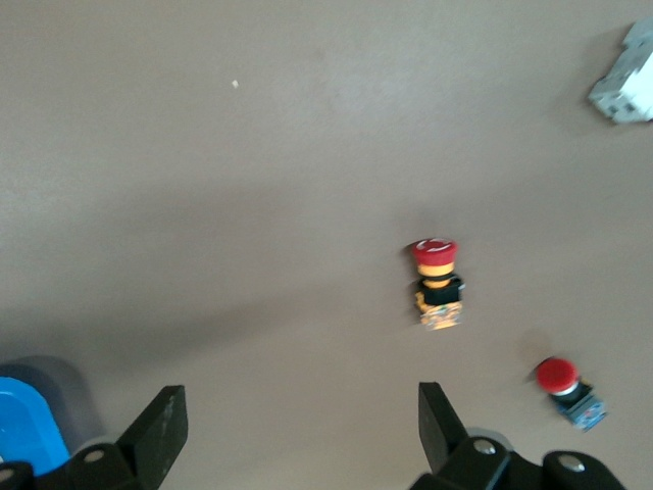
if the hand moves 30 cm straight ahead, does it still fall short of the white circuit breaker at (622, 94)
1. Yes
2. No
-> 2. No
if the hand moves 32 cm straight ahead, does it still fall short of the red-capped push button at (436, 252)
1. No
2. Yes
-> 1. No
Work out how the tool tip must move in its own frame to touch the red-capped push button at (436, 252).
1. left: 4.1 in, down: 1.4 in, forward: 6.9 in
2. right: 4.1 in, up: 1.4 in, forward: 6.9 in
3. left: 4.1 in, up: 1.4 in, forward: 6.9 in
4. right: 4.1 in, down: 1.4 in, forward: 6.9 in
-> 2. right: 4.1 in, up: 1.4 in, forward: 6.9 in
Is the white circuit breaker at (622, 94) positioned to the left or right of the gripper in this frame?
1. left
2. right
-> 2. right
